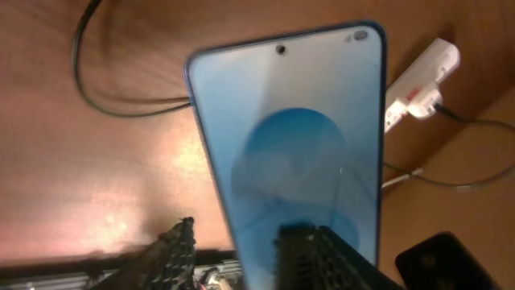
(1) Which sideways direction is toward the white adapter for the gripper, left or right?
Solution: right
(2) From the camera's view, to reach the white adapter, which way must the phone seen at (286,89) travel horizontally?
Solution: right
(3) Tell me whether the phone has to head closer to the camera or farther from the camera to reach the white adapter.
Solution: farther
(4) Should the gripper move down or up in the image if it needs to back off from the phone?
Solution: down
